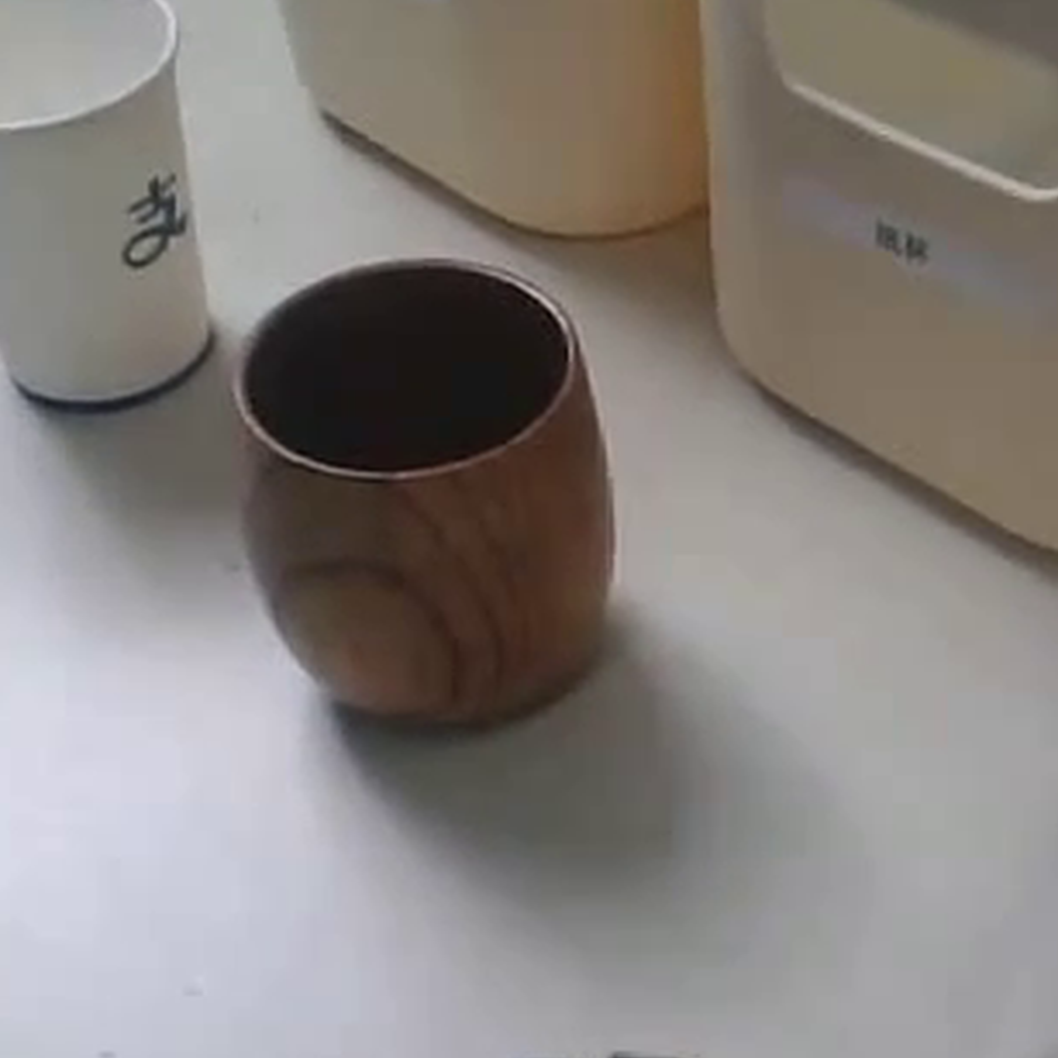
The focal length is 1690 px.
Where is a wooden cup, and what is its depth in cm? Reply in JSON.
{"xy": [429, 473], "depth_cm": 29.7}
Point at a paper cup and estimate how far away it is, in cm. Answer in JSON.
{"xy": [8, 139], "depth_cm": 36.8}
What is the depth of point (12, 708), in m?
0.371
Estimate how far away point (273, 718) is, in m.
0.366
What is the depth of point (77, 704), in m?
0.371
